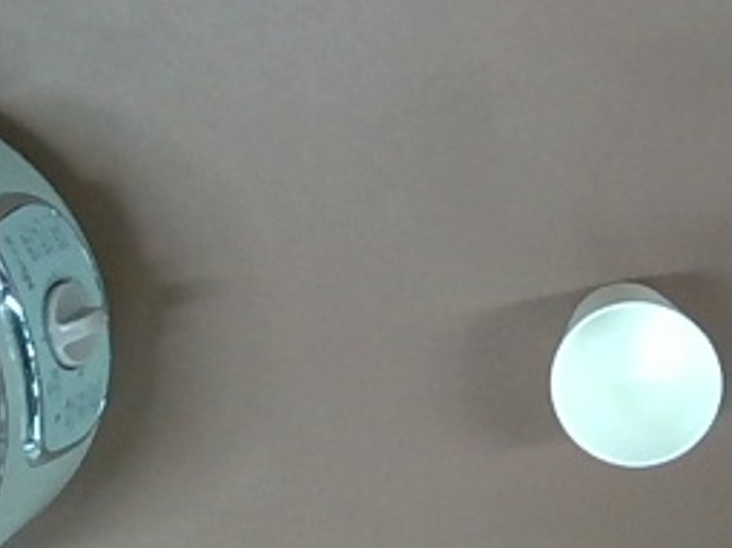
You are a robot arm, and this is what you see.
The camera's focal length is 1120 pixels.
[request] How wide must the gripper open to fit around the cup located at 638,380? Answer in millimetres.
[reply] 76
